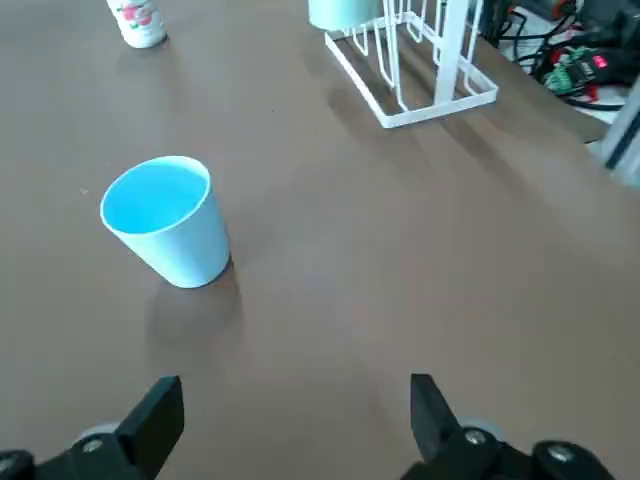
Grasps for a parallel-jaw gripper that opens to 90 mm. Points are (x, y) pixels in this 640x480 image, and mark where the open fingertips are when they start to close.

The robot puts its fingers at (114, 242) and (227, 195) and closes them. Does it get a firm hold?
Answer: Yes

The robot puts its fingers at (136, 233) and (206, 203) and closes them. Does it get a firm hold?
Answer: No

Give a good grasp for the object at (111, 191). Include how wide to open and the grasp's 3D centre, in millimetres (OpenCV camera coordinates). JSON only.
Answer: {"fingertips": [[114, 251], [226, 191]], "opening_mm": 90, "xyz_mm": [-110, -16, 286]}

